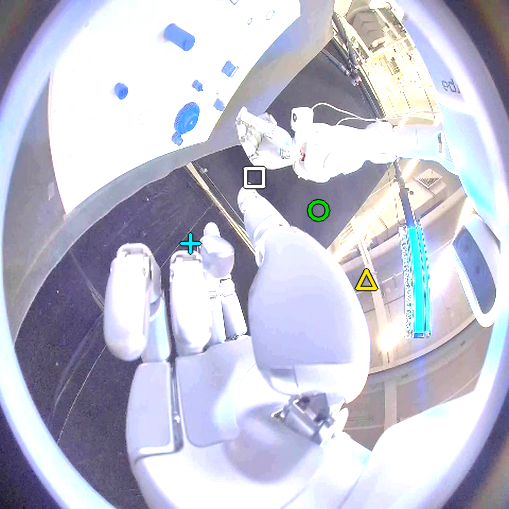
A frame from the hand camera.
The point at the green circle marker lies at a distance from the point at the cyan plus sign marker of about 107.3 cm.
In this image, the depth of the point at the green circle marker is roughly 117.3 cm.
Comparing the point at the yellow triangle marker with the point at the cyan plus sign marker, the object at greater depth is the point at the yellow triangle marker.
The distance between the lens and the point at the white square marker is 107.5 cm.
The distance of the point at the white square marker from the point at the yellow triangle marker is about 264.0 cm.
